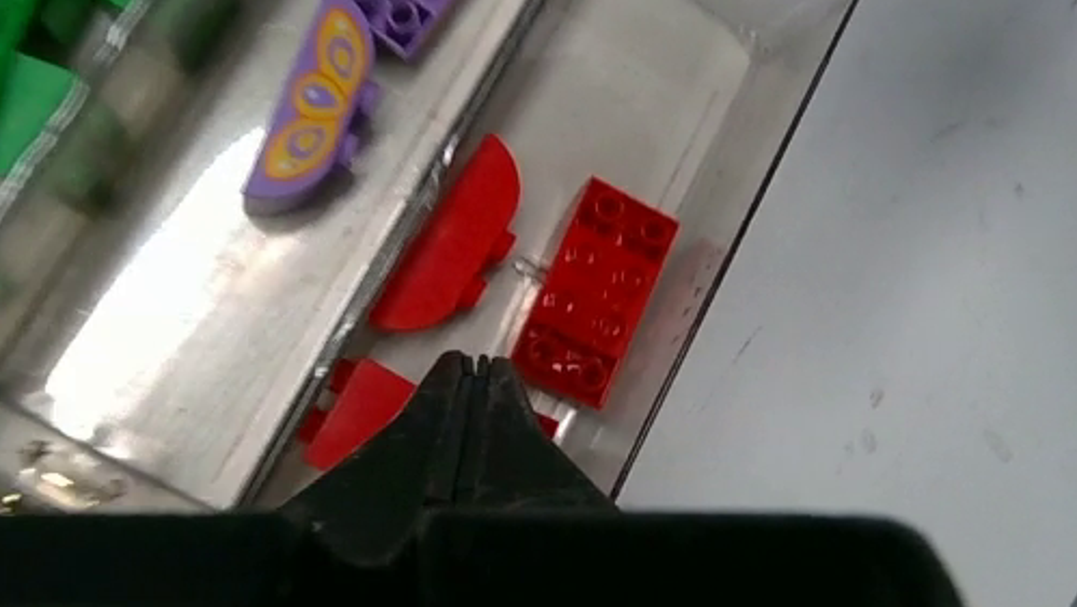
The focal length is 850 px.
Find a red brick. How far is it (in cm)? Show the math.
Position in the image: (594, 290)
Opposite edges: (550, 394), (635, 200)
Span in the image = sqrt((635 - 550)^2 + (394 - 200)^2) = 212 px
Real span: about 6.4 cm
Depth = focal length * real span / span in the image = 850 * 6.4 / 212 = 25.7 cm
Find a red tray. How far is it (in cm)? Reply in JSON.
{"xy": [767, 165], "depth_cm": 23.5}
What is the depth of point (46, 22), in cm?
22.7
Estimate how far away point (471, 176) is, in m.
0.237
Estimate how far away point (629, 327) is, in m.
0.253
